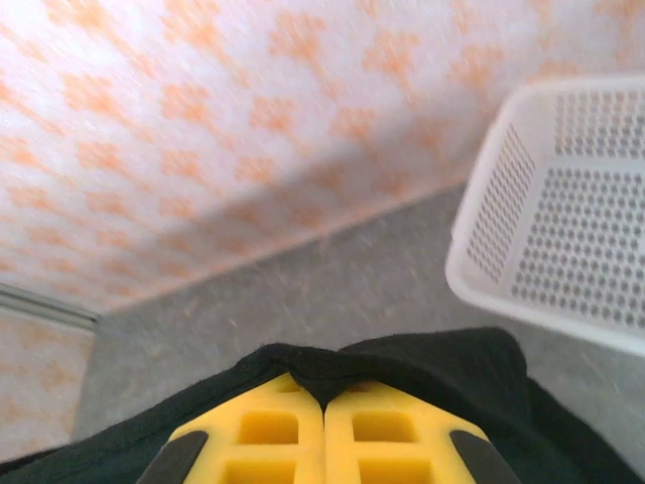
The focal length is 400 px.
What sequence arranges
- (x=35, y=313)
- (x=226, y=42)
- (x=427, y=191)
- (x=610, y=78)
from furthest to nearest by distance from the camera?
(x=35, y=313) > (x=427, y=191) > (x=610, y=78) > (x=226, y=42)

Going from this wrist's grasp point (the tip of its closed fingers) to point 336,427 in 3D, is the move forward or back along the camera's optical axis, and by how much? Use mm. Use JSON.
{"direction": "back", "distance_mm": 29}

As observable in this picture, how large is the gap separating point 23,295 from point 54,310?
0.208ft

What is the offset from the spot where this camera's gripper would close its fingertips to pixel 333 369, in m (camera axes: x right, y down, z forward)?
(0.001, -0.008, -0.011)

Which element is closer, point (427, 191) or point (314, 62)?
point (314, 62)

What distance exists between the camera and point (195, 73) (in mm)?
392

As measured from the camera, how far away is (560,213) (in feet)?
1.507

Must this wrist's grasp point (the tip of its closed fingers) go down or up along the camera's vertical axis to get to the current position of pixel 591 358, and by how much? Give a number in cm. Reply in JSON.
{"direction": "down", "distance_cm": 8.3}

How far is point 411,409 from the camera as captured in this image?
0.229 ft

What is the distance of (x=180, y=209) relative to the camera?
1.875 ft

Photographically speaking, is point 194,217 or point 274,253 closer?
point 194,217

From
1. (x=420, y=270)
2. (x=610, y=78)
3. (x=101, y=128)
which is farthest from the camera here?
(x=420, y=270)

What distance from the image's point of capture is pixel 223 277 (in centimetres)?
69.1

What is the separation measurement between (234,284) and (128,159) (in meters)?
0.271

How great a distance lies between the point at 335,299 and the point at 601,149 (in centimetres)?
37.7

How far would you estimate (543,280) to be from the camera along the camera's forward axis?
1.432ft

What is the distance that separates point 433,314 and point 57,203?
0.526 m

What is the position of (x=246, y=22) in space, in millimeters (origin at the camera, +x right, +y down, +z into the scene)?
(-73, -195, 354)

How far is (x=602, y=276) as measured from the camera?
410 millimetres

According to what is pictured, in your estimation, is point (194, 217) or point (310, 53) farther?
point (194, 217)

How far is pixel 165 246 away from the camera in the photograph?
0.650 metres

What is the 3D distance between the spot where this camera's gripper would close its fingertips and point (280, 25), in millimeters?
353

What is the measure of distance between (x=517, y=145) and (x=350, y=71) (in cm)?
20.9

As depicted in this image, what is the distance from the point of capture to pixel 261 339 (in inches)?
23.31

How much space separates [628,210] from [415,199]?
0.248 meters

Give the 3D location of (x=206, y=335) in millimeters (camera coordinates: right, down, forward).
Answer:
(-200, 160, 650)

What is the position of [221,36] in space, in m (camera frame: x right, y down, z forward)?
(-0.098, -0.187, 0.363)
